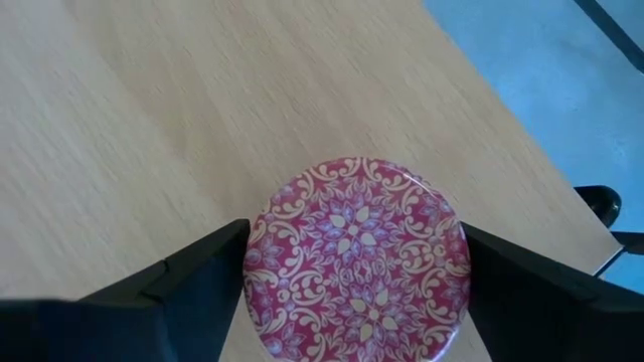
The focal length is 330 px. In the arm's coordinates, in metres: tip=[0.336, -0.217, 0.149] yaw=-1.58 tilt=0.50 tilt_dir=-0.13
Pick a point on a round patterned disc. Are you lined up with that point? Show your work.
Round patterned disc: pixel (356, 262)
Going straight down, the gripper lands at: (352, 234)
Gap right in the picture: about -0.003 m
Gap up in the picture: about -0.007 m
Picture right, in the arm's axes = (cos(yaw), sin(yaw)) = (cos(-1.58), sin(-1.58)) = (-0.009, -1.000)
Picture up, in the arm's axes = (-sin(yaw), cos(yaw)) = (1.000, -0.009)
Move = gap right * picture right + gap up * picture up = -0.003 * (-0.009, -1.000) + (-0.007) * (1.000, -0.009) = (-0.007, 0.003) m
New position = tip + move = (0.336, -0.217) + (-0.007, 0.003) = (0.329, -0.214) m
Distance to move = sqrt((-0.007)^2 + 0.003^2) = 0.008 m
Lined up (within 0.02 m)? 0.008 < 0.02, so yes
